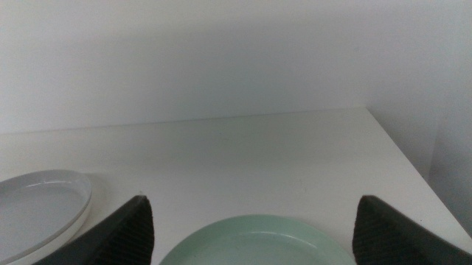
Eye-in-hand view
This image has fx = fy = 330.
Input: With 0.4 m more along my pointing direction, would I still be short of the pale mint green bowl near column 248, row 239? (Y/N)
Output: N
